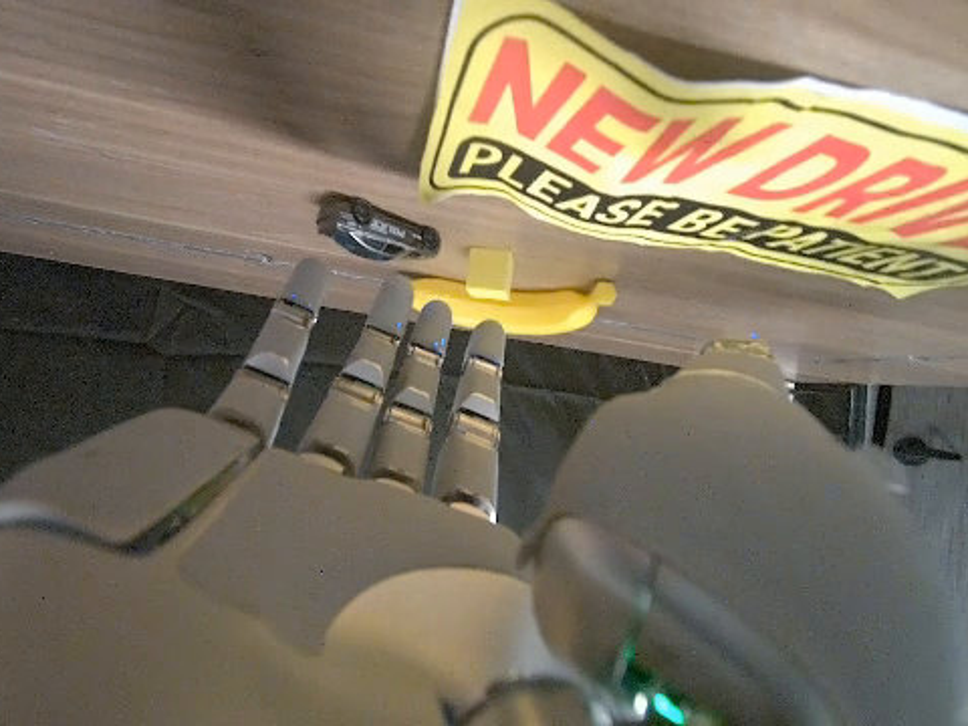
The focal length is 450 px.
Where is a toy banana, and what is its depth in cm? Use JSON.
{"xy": [559, 305], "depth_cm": 35.8}
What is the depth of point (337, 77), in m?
0.145
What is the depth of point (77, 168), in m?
0.258
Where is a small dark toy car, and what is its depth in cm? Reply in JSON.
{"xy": [378, 222], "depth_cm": 24.3}
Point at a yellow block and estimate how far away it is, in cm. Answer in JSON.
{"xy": [487, 273], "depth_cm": 29.1}
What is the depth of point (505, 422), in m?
0.720
